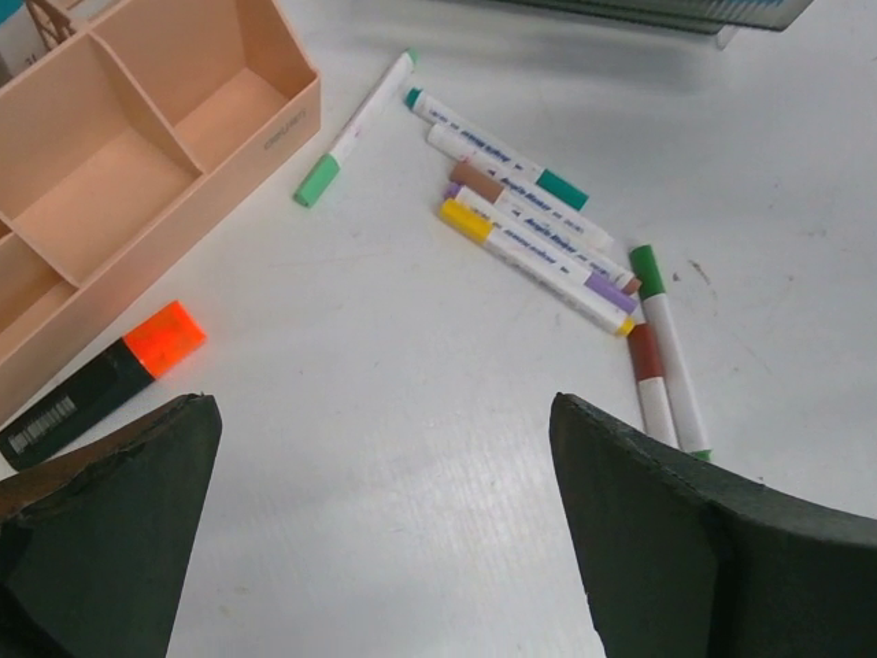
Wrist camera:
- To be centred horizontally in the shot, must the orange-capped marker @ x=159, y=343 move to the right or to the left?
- right
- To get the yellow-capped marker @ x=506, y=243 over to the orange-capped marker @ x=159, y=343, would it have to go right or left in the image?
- left
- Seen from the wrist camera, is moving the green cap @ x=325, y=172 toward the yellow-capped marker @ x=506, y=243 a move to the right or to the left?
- right
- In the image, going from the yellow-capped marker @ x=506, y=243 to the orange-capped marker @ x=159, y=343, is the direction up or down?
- down
